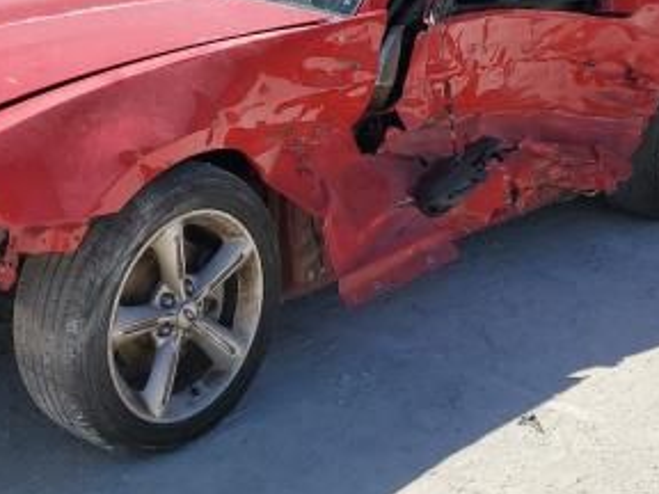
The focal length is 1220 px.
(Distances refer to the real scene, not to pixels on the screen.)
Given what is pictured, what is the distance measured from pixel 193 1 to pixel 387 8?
0.63 meters

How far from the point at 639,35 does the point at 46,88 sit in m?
3.03

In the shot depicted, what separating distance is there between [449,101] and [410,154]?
265mm

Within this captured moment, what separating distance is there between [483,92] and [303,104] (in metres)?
1.06

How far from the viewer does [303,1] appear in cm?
383

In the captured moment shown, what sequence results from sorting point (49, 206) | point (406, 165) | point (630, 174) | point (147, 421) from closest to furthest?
point (49, 206) → point (147, 421) → point (406, 165) → point (630, 174)

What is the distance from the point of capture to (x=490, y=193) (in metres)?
4.45

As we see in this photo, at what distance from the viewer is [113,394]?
319 centimetres

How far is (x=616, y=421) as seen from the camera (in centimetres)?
386

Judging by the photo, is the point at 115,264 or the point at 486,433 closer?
the point at 115,264

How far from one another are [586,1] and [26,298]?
2803 mm

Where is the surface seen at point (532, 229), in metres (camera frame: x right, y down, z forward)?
(0.90, -0.08, 5.63)

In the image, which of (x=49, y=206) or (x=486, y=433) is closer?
(x=49, y=206)

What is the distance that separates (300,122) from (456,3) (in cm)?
106

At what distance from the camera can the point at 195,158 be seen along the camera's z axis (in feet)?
11.0

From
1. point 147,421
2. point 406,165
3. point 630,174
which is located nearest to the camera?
point 147,421

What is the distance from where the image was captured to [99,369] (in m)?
3.12

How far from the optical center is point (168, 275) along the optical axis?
332cm

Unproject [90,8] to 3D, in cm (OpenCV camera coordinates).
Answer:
(-70, -71, 354)

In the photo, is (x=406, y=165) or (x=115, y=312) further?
(x=406, y=165)

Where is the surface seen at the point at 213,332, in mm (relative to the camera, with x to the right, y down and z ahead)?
(-329, 243, 3481)

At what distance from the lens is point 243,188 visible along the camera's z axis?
3401mm

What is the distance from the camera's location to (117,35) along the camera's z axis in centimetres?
330
